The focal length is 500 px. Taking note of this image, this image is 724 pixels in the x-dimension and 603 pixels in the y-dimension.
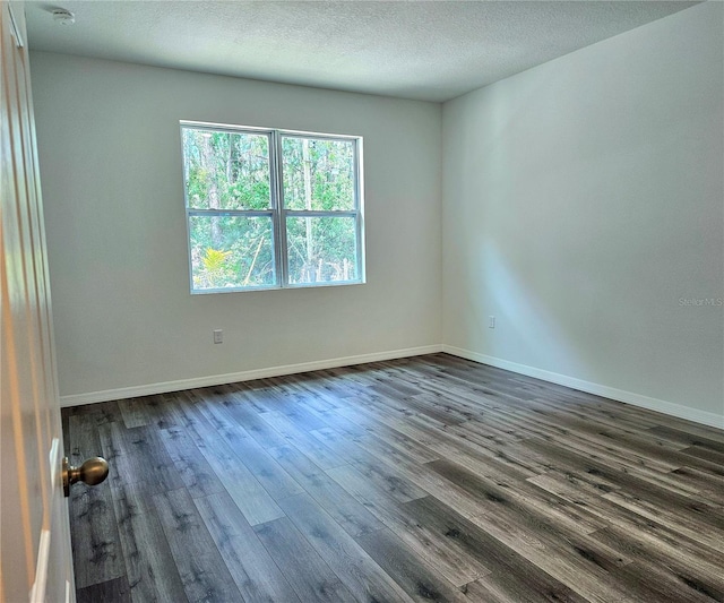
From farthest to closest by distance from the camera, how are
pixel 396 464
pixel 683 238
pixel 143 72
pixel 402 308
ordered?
pixel 402 308
pixel 143 72
pixel 683 238
pixel 396 464

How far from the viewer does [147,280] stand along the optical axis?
417cm

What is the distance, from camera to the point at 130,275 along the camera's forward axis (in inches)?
161

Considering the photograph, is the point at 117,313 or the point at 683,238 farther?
the point at 117,313

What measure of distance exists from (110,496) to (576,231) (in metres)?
3.75

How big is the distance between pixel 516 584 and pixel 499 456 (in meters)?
1.13

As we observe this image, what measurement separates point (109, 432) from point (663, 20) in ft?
15.2

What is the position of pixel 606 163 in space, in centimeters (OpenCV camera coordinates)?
(186, -105, 384)

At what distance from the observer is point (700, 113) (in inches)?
128

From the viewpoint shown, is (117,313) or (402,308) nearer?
(117,313)

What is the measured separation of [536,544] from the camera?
2.07m

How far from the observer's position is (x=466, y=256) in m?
5.29

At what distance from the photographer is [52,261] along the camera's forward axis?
12.5 ft

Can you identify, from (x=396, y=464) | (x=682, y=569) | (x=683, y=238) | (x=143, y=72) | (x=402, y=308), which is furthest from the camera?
(x=402, y=308)

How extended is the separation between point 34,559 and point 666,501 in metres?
2.70

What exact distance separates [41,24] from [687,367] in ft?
15.8

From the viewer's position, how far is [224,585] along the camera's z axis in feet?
6.11

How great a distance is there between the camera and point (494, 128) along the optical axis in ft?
15.8

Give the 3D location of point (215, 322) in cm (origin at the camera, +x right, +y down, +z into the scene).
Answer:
(-130, 19, 448)

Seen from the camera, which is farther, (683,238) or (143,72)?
(143,72)

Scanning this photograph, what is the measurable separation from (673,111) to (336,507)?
131 inches

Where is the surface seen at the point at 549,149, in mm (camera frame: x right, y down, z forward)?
(1590, -1288, 4285)

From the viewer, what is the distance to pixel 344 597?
1.78 metres
